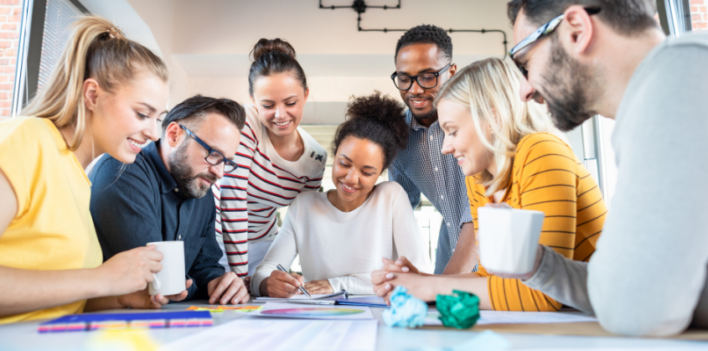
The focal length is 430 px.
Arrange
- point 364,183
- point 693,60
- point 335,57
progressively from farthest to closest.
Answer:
1. point 335,57
2. point 364,183
3. point 693,60

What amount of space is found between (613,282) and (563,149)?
20.8 inches

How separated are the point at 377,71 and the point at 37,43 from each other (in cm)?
276

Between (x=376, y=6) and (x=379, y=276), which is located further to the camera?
(x=376, y=6)

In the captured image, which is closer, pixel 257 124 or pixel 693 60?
pixel 693 60

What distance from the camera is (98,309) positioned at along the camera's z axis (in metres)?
1.06

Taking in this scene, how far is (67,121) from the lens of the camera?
3.30 feet

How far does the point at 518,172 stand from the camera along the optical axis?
1.08 metres

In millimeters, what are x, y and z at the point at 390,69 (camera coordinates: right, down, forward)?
(356, -1040, 4278)

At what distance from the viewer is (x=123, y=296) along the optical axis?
3.62 feet

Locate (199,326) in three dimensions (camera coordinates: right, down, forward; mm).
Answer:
(-259, 253, 734)

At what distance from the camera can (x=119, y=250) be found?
1.21 m

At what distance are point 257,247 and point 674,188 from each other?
6.34 ft

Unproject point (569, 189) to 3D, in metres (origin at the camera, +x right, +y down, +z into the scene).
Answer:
(0.49, 0.03, 0.97)

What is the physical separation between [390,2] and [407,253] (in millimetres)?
2964

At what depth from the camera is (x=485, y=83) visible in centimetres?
124

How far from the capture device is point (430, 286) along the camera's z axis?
3.50 feet

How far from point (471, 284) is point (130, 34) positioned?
340 cm

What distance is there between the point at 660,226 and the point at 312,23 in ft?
12.7

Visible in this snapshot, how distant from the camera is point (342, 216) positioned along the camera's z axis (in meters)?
1.94

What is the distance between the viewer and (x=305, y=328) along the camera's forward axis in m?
0.68

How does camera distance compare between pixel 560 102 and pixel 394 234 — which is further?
pixel 394 234

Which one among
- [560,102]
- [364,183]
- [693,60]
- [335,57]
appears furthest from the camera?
[335,57]
